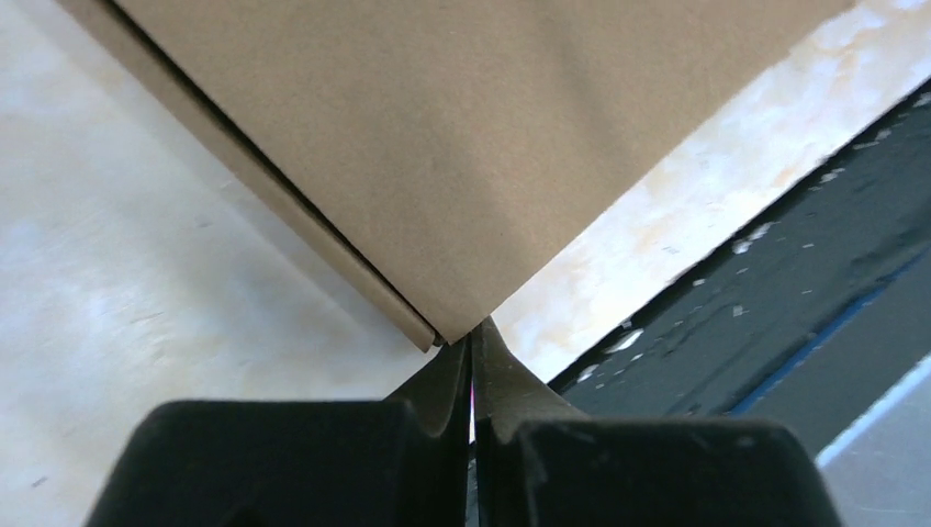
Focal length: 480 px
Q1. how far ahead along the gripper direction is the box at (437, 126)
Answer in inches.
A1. 1.1 inches

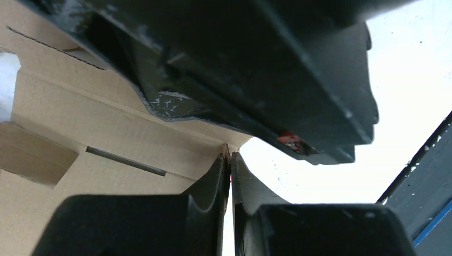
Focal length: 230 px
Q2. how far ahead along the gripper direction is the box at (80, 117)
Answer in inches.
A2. 0.4 inches

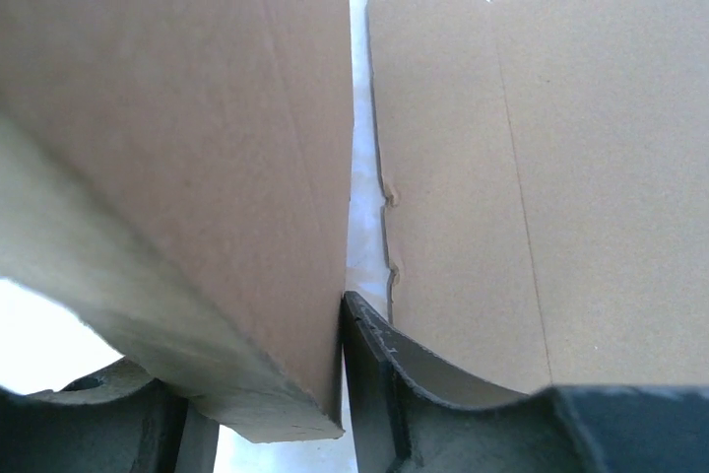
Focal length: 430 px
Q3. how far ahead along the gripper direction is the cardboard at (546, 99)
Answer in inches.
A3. 3.7 inches

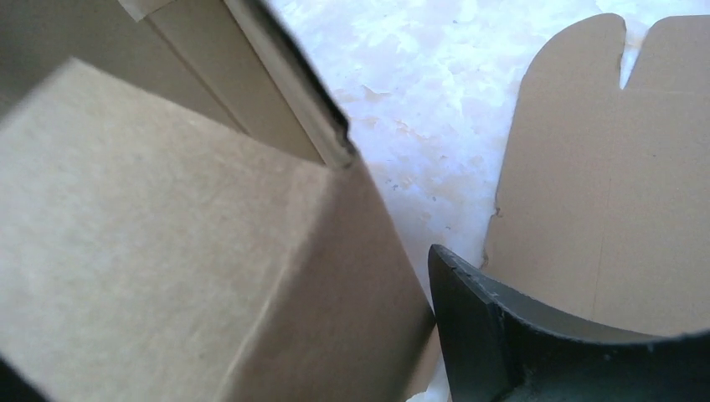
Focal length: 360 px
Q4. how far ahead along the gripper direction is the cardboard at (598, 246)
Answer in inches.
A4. 1.2 inches

